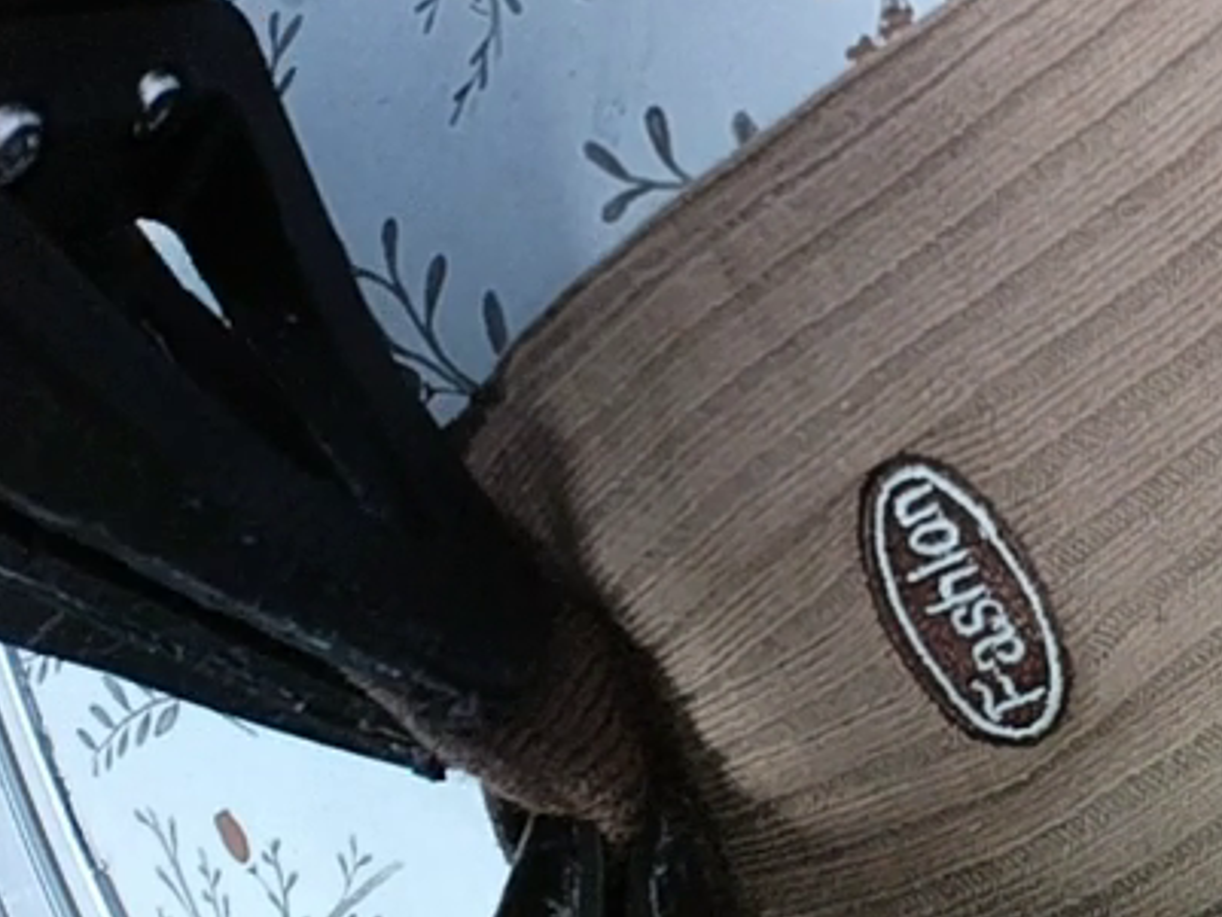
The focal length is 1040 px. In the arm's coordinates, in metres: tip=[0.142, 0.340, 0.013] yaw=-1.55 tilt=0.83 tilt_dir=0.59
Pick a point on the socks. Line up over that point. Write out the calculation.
Socks: pixel (1150, 254)
Spot straight below the gripper: (626, 836)
Gap right in the picture ≈ 0.053 m
Gap up in the picture ≈ 0.052 m
Picture right, in the arm's axes = (cos(yaw), sin(yaw)) = (cos(-1.55), sin(-1.55)) = (0.021, -1.000)
Picture up, in the arm's axes = (-sin(yaw), cos(yaw)) = (1.000, 0.021)
Move = gap right * picture right + gap up * picture up = 0.053 * (0.021, -1.000) + 0.052 * (1.000, 0.021) = (0.053, -0.052) m
New position = tip + move = (0.142, 0.340) + (0.053, -0.052) = (0.195, 0.288) m
Length of the move = sqrt(0.053^2 + (-0.052)^2) = 0.074 m
Lined up already (within 0.02 m)? 0.074 >= 0.02, so no
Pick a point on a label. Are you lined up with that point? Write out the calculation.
Label: pixel (958, 601)
Spot straight below the gripper: (626, 836)
Gap right in the picture ≈ 0.033 m
Gap up in the picture ≈ 0.023 m
Picture right, in the arm's axes = (cos(yaw), sin(yaw)) = (cos(-1.55), sin(-1.55)) = (0.021, -1.000)
Picture up, in the arm's axes = (-sin(yaw), cos(yaw)) = (1.000, 0.021)
Move = gap right * picture right + gap up * picture up = 0.033 * (0.021, -1.000) + 0.023 * (1.000, 0.021) = (0.024, -0.033) m
New position = tip + move = (0.142, 0.340) + (0.024, -0.033) = (0.166, 0.307) m
Length of the move = sqrt(0.024^2 + (-0.033)^2) = 0.041 m
Lined up (within 0.02 m)? 0.041 >= 0.02, so no
